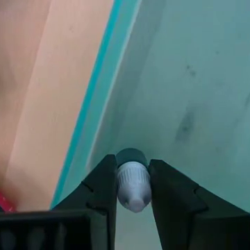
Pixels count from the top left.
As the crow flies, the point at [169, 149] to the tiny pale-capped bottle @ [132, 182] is 5 cm.
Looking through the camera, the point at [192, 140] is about 13 cm away.
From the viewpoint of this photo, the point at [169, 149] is 13 cm away.
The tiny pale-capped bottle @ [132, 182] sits 9 cm from the camera.
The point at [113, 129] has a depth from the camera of 13 cm.
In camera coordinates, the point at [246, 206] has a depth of 15 cm.
